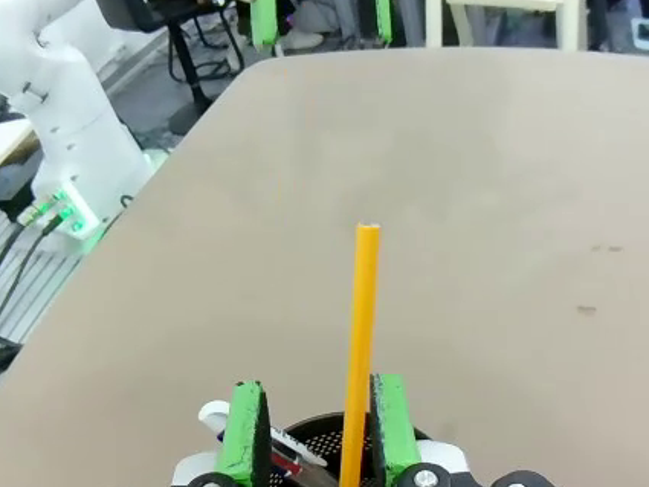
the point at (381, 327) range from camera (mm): 336
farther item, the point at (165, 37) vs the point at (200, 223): point at (165, 37)
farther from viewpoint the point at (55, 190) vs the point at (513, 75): point at (55, 190)
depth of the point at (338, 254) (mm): 392
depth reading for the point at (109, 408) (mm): 334
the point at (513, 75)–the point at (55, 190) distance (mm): 587
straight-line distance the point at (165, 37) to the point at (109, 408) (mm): 3274
